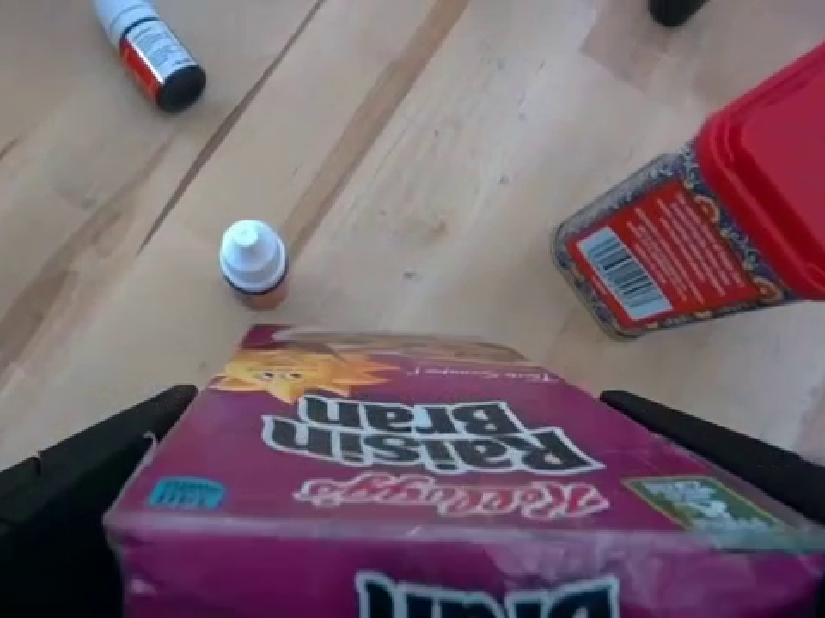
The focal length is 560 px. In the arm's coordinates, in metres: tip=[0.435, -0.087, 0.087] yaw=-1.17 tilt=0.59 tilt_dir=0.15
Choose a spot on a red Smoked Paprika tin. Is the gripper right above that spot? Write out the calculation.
Red Smoked Paprika tin: at (745, 229)
Spot straight below the gripper: (401, 411)
Error right in the picture ≈ 0.074 m
Error up in the picture ≈ 0.039 m
Picture right, in the arm's axes = (cos(yaw), sin(yaw)) = (cos(-1.17), sin(-1.17)) = (0.390, -0.921)
Picture up, in the arm's axes = (-sin(yaw), cos(yaw)) = (0.921, 0.390)
Move = error right × picture right + error up × picture up = 0.074 × (0.390, -0.921) + 0.039 × (0.921, 0.390) = (0.065, -0.053) m
Target = tip + move = (0.435, -0.087) + (0.065, -0.053) = (0.500, -0.140) m
Length of the move = √(0.065² + (-0.053)²) = 0.084 m
Lined up (within 0.02 m)? 0.084 ≥ 0.02, so no
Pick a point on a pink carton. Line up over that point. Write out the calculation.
Pink carton: at (389, 478)
Spot straight below the gripper: (401, 411)
Error right in the picture ≈ -0.012 m
Error up in the picture ≈ -0.010 m
Picture right, in the arm's axes = (cos(yaw), sin(yaw)) = (cos(-1.17), sin(-1.17)) = (0.390, -0.921)
Picture up, in the arm's axes = (-sin(yaw), cos(yaw)) = (0.921, 0.390)
Move = error right × picture right + error up × picture up = -0.012 × (0.390, -0.921) + (-0.010) × (0.921, 0.390) = (-0.014, 0.007) m
Target = tip + move = (0.435, -0.087) + (-0.014, 0.007) = (0.421, -0.080) m
Length of the move = √((-0.014)² + 0.007²) = 0.016 m
Lined up before moving (within 0.02 m)? 0.016 < 0.02, so yes
